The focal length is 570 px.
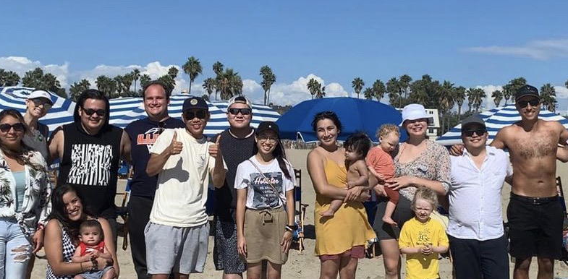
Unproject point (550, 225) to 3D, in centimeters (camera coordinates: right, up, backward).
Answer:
(222, -71, -467)

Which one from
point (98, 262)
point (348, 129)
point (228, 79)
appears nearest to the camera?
point (98, 262)

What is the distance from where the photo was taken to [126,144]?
458cm

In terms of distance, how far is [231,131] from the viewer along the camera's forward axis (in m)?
4.73

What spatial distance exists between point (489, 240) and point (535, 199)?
61 centimetres

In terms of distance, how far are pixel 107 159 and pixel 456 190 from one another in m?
2.75

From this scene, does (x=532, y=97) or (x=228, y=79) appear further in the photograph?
(x=228, y=79)

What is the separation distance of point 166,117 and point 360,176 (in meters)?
1.77

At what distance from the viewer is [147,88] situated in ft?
16.0

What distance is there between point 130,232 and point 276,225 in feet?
4.01

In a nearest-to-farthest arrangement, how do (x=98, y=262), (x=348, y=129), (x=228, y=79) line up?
(x=98, y=262)
(x=348, y=129)
(x=228, y=79)

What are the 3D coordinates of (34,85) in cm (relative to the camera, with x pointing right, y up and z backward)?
(-3401, 732, -7763)

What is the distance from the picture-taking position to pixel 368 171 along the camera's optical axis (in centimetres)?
445

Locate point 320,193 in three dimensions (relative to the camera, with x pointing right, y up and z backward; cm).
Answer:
(28, -41, -432)

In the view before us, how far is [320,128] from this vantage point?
4408 mm

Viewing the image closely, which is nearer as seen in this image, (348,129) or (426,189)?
(426,189)

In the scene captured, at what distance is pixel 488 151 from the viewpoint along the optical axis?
4495 millimetres

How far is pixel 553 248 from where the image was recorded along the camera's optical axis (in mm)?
4685

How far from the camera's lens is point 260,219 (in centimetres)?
435

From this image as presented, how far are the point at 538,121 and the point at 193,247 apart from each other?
3.07m

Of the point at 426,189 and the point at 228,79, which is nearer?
the point at 426,189

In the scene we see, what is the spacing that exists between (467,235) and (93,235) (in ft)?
9.45

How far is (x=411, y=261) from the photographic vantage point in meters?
4.56
